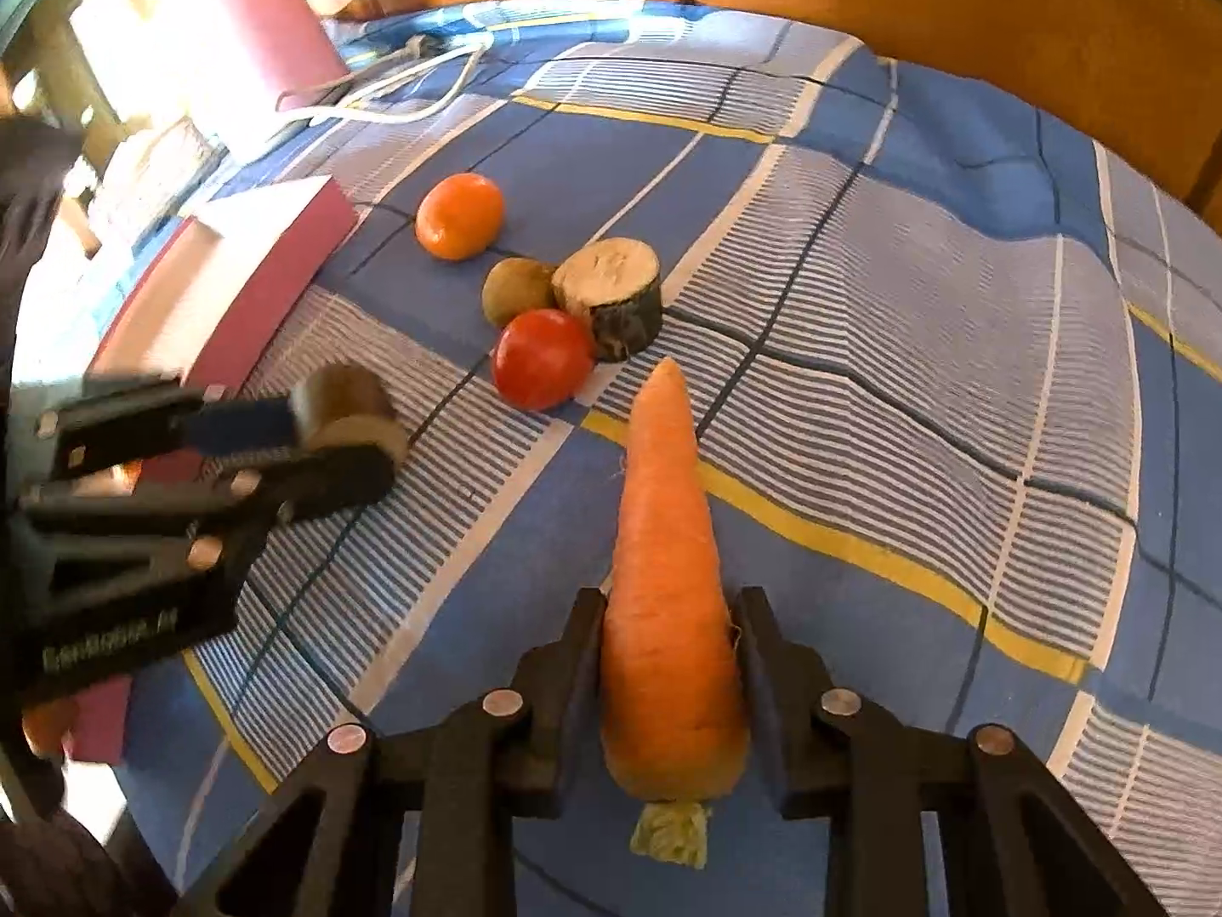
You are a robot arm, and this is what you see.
Operator: If the image were flipped top to bottom before planning, on which side, right or left, would the log appear?
Robot: left
Operator: To slide the carrot away from the log, which way do I push it, right or left, from the camera's view?
Robot: right
